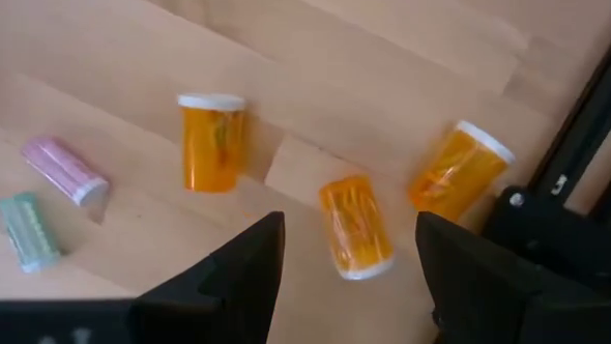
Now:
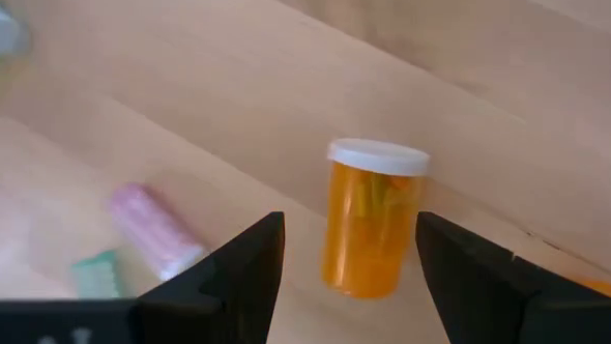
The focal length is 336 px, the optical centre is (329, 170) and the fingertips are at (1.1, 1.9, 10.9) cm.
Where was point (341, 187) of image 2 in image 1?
[188, 122]
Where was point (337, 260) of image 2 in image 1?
[190, 171]
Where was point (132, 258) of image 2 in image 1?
[49, 195]
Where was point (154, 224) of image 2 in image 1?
[65, 166]
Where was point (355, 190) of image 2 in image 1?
[196, 124]
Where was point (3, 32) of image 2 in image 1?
out of view
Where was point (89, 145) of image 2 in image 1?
[4, 110]
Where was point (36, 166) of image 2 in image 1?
out of view
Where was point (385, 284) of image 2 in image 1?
[224, 184]
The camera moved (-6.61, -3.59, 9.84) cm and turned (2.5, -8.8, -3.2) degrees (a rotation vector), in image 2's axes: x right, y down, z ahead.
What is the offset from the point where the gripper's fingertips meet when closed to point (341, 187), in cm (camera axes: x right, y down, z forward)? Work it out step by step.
Same point in image 1: (188, 122)
Lens distortion: small
Corrected for the turn = (188, 122) rotated by (-2.5, 8.8, 3.2) degrees = (248, 133)
Disparity in x = 248 - 341 = -93 px
Pixels from centre = 248 - 329 = -81 px
Depth = (focal length · move right - pixels from centre · move ahead) / disparity = (336 · (-6.61) - (-81) · 9.84) / (-93) = (-2220.96 - (-797.04)) / (-93) = -1423.92 / (-93) = 15.3 cm
Right of the camera = (x - centre x) · depth / focal length = (341 - 329) · 15.3 / 336 = 0.5 cm
Down from the camera = (y - centre y) · depth / focal length = (187 - 170) · 15.3 / 336 = 0.8 cm
From the fingertips = (right, down, depth) - fingertips = (0.5, 0.8, 15.3) - (1.1, 1.9, 10.9) = (-0.6, -1.1, 4.4) cm
If I closed now, would that point be between the fingertips? no
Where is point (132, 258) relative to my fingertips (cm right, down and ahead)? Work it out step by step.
Same point in image 1: (49, 195)
Lens distortion: small
Corrected for the turn = (49, 195) rotated by (-2.5, 8.8, 3.2) degrees = (125, 194)
Disparity in y = 194 - 258 = -64 px
Pixels from centre = 194 - 170 = 24 px
Depth = (focal length · move down - pixels from centre · move ahead) / disparity = (336 · (-3.59) - 24 · 9.84) / (-64) = (-1206.24 - 236.16) / (-64) = -1442.4 / (-64) = 22.5 cm
Right of the camera ≈ -13.4 cm
Down from the camera ≈ 6.0 cm
From the fingertips = (right, down, depth) - fingertips = (-13.4, 6.0, 22.5) - (1.1, 1.9, 10.9) = (-14.5, 4.1, 11.6) cm
If I closed now, would that point be between the fingertips? no
